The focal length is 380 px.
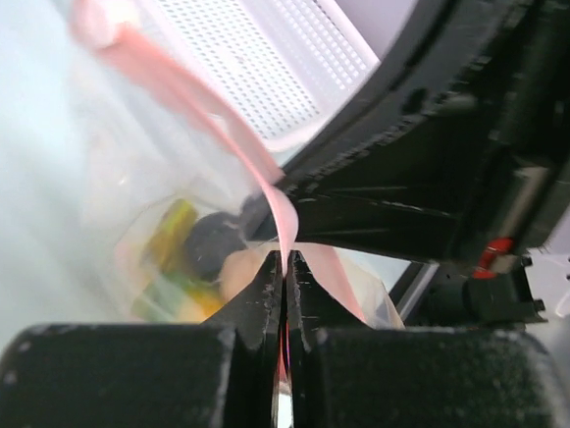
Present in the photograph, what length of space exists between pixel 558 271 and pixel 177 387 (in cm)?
48.8

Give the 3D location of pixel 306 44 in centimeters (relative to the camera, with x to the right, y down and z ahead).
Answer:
(3.3, -25.5, 57.6)

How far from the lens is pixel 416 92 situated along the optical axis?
105mm

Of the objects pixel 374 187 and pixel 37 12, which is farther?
pixel 37 12

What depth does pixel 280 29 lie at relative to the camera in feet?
1.944

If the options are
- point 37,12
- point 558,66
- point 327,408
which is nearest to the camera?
point 327,408

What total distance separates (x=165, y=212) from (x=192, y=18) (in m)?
0.303

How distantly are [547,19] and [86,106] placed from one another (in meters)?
0.442

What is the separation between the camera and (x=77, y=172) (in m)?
0.390

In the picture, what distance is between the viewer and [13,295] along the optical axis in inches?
12.87

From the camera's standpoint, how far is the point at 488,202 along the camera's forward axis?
0.118 metres

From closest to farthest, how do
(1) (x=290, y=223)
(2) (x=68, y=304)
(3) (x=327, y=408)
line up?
(3) (x=327, y=408) < (1) (x=290, y=223) < (2) (x=68, y=304)

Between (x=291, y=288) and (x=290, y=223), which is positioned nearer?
(x=291, y=288)

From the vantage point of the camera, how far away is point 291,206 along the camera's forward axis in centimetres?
14.3

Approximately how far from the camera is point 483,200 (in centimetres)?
11.9

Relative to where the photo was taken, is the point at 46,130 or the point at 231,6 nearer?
the point at 46,130

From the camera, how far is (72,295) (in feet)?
1.140

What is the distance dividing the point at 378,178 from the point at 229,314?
0.224 ft

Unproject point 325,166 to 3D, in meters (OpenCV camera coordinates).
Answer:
(0.013, -0.016, 0.126)

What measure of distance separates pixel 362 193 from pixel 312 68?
1.649 ft

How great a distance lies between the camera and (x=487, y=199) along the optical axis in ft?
0.386

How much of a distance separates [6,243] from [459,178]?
0.376 m

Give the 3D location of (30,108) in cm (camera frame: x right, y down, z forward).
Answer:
(-26.2, -10.9, 39.4)
